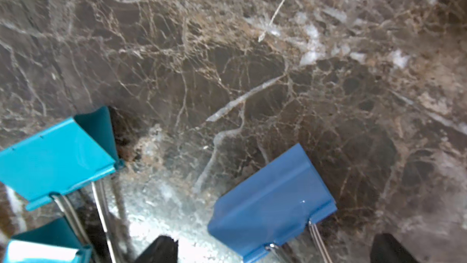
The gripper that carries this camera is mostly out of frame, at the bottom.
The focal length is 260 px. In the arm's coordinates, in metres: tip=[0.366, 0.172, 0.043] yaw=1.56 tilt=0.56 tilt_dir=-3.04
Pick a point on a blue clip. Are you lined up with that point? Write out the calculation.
Blue clip: at (271, 199)
Where the gripper would land: (274, 229)
Error right in the image: about -0.001 m
Error up in the image: about 0.013 m
Image right, in the arm's axes = (cos(yaw), sin(yaw)) = (cos(1.56), sin(1.56)) = (0.011, 1.000)
Image up, in the arm's axes = (-sin(yaw), cos(yaw)) = (-1.000, 0.011)
Move = error right * image right + error up * image up = -0.001 * (0.011, 1.000) + 0.013 * (-1.000, 0.011) = (-0.013, -0.001) m
Target = tip + move = (0.366, 0.172) + (-0.013, -0.001) = (0.353, 0.171) m
Length of the move = sqrt((-0.013)^2 + (-0.001)^2) = 0.013 m
Lined up (within 0.02 m)? 0.013 < 0.02, so yes
